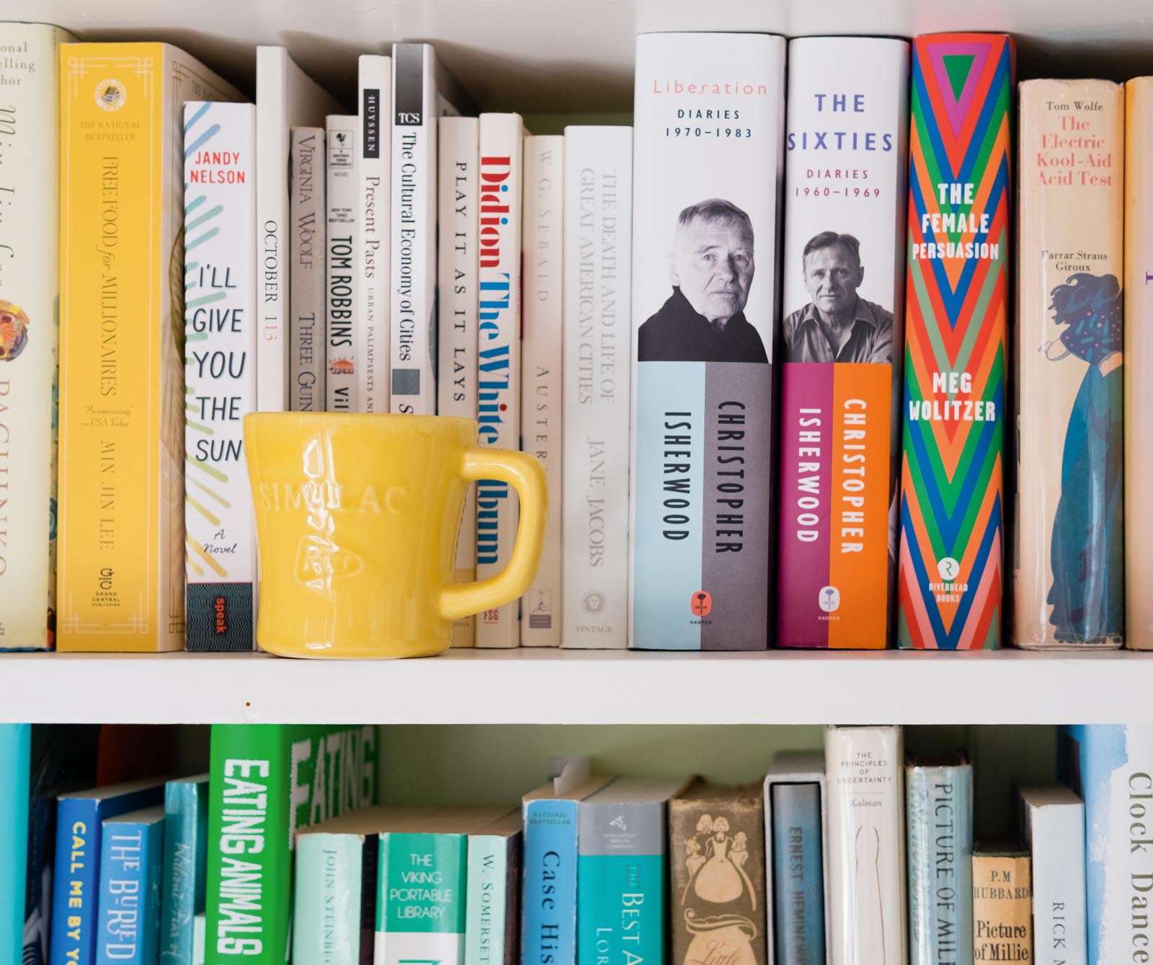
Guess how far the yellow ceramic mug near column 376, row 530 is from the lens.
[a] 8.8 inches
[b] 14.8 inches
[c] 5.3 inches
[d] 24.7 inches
d

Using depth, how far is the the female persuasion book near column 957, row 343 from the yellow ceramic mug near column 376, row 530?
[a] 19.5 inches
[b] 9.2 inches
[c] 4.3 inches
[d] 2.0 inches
b

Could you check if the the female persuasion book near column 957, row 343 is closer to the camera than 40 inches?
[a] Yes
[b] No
a

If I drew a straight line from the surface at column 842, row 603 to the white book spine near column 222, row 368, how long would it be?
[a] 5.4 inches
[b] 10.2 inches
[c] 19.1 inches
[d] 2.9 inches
b

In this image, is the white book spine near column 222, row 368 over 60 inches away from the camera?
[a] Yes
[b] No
b

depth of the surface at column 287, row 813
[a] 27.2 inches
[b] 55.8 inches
a

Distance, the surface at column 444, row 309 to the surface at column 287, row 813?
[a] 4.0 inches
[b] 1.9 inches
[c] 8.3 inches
c

